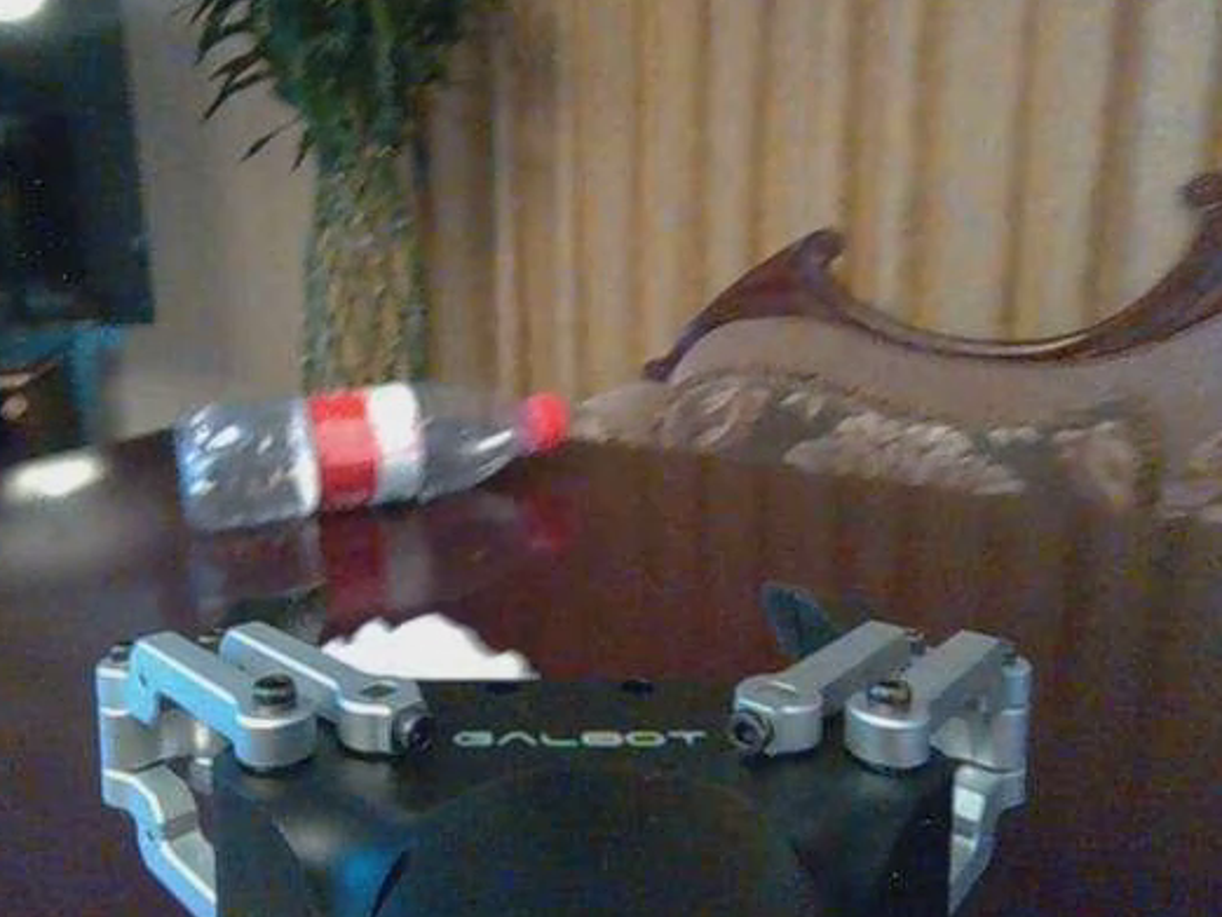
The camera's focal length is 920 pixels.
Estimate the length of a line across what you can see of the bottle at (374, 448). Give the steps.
Real size ≈ 21.4 cm
Edges: (178, 471), (567, 426)
Size in the image = √((567 - 178)² + (471 - 426)²) = 392 px
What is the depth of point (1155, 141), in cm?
174.2
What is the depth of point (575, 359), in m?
2.592
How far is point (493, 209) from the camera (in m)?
2.665
